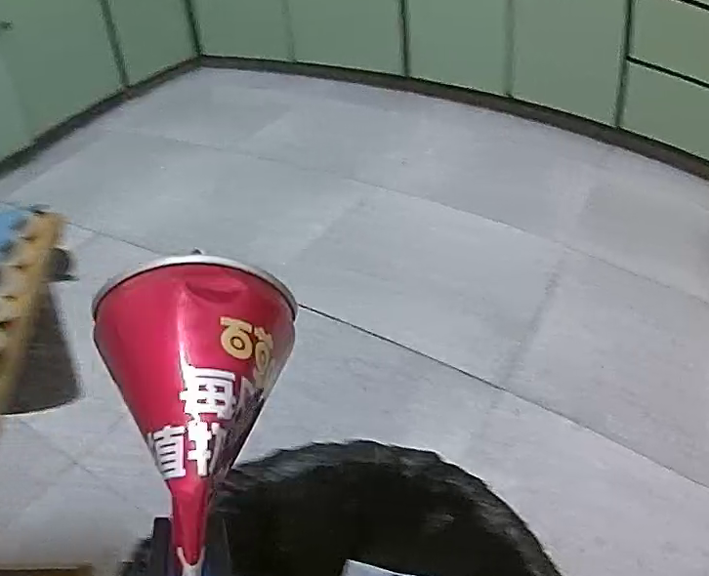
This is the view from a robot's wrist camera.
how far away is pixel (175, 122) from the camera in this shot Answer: 1.92 m
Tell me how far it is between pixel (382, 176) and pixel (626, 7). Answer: 0.93 m
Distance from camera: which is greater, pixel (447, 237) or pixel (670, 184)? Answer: Pixel (670, 184)
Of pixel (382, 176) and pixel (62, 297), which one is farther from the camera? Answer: Pixel (382, 176)
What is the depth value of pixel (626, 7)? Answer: 1.49 m
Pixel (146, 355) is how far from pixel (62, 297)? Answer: 1.19 m
